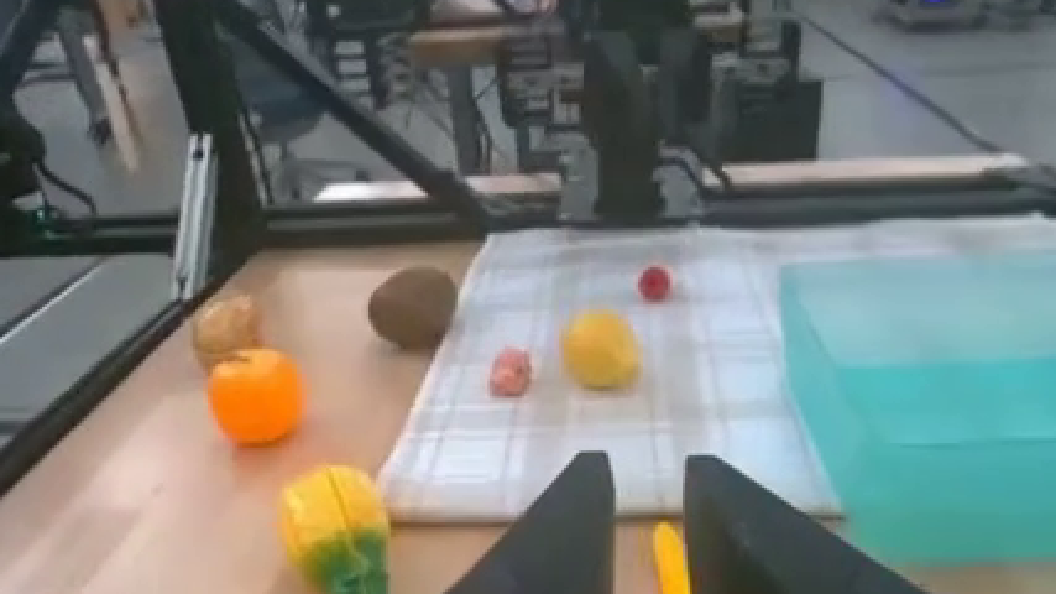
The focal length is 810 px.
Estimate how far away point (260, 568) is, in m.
0.381
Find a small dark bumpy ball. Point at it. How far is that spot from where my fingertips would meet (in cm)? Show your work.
Where the fingertips would meet: at (638, 511), depth ≈ 10.9 cm
Small dark bumpy ball: at (411, 303), depth ≈ 54.5 cm
Forward = object depth - fingertip depth = 54.5 - 10.9 = 43.6 cm
Right of the fingertips ≈ -11.1 cm
Down from the fingertips ≈ -6.7 cm
Distance = sqrt(forward^2 + right^2 + down^2) = sqrt(43.6^2 + (-11.1)^2 + (-6.7)^2) = 45.5 cm
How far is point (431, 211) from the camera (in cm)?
74.3
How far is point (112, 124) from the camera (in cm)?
373.4
